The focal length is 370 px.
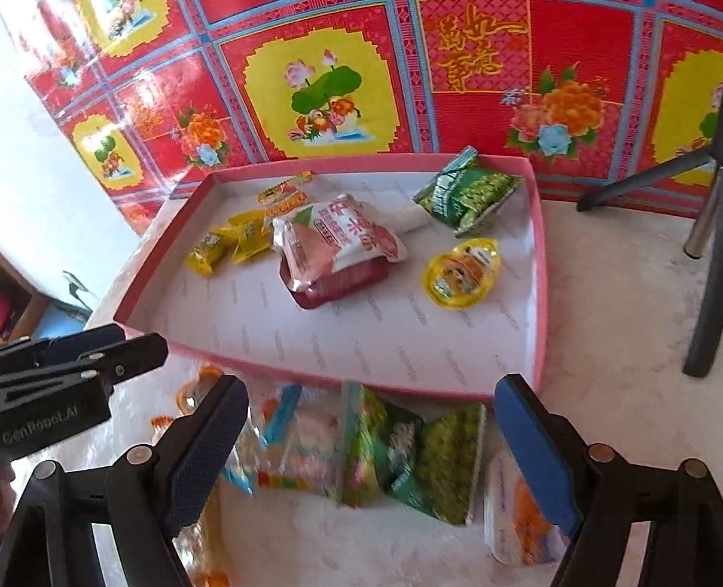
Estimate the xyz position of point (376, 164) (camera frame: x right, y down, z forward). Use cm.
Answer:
(1.1, -9.9, 26.8)

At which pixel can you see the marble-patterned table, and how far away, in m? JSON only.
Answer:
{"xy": [641, 309], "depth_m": 0.175}

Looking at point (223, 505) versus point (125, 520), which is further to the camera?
point (223, 505)

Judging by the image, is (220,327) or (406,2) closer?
(406,2)

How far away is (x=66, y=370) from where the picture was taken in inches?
4.40

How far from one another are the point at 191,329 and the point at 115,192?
294 mm

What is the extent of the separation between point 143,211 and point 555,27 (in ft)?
1.574

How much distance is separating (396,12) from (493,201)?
0.433 ft

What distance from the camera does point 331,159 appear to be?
276 millimetres

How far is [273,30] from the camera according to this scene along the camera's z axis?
19.4 cm

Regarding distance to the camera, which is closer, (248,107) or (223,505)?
(223,505)

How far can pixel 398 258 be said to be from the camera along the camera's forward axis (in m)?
0.223

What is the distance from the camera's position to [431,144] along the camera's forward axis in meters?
0.244

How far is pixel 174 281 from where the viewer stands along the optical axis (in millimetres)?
281

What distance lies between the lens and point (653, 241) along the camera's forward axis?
0.198 m

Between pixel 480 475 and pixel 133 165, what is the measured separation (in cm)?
43.9

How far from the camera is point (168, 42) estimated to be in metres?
0.211

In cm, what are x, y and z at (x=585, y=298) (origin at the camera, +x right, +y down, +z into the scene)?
(13.4, 0.4, 19.0)
